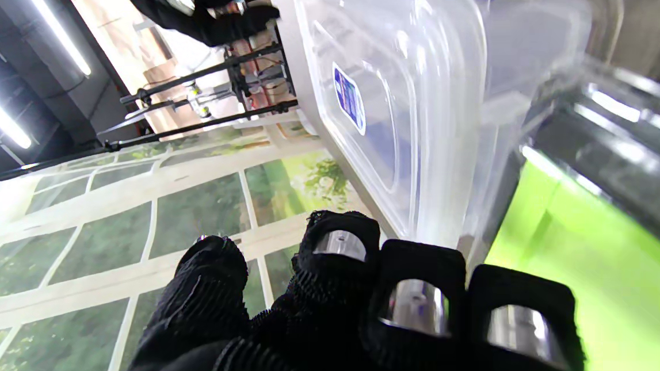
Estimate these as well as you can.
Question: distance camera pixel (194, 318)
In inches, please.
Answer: It's 3.5 inches away.

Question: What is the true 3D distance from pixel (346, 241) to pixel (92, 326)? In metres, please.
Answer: About 0.515 metres apart.

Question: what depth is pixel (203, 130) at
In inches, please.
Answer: About 39.5 inches from the camera.

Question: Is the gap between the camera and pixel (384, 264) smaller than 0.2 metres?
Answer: Yes.

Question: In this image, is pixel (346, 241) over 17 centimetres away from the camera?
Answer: No.

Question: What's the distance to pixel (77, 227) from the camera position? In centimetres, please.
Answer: Maybe 64.4 centimetres.

